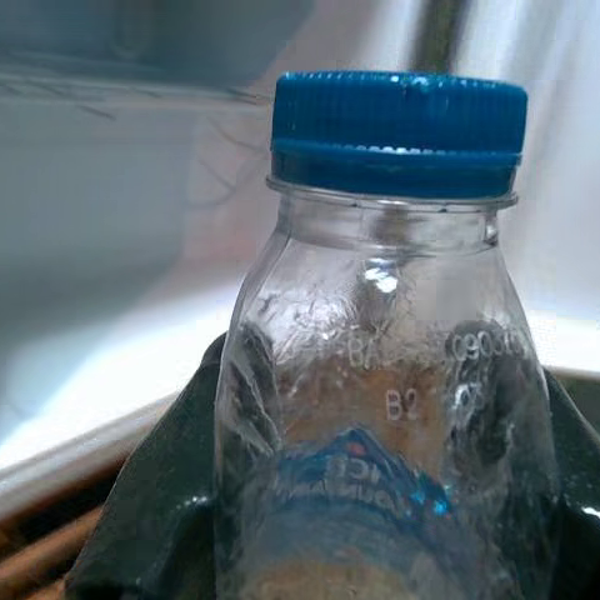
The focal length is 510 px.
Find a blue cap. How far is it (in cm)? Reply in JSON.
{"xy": [389, 134], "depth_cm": 6.1}
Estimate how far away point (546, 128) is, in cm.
40.6
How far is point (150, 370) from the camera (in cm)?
39.3
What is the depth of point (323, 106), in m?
0.065
